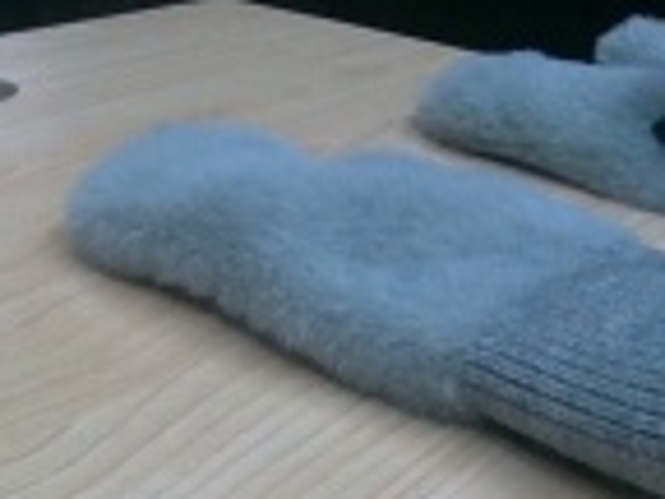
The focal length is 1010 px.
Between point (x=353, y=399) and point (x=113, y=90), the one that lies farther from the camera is point (x=113, y=90).
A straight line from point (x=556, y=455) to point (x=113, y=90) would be 32 centimeters long.
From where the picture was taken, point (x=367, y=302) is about 25 centimeters away.
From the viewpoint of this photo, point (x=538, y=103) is 40 centimeters away.
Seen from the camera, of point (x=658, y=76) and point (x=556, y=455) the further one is point (x=658, y=76).
